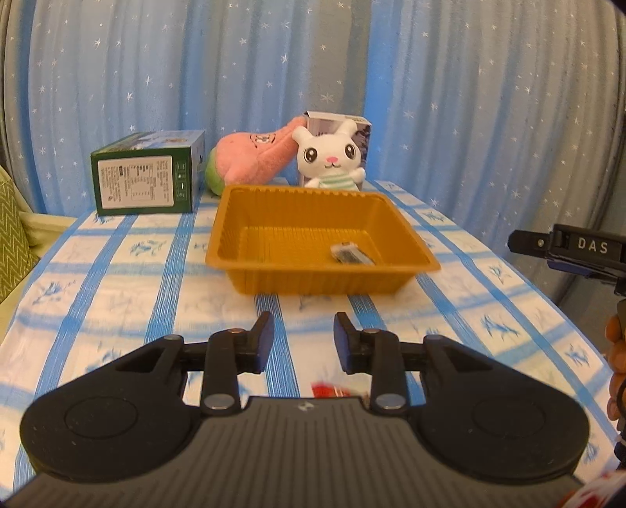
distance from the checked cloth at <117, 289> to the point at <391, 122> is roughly 80.3 cm
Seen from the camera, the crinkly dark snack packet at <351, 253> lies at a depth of 40.5 cm.
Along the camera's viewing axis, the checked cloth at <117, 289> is 31.2 cm out.
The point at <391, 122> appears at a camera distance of 78.6 cm.
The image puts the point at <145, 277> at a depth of 34.2 cm.
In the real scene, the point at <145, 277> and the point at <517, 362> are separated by 48.6 cm, point to point.
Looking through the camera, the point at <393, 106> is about 76.1 cm away.
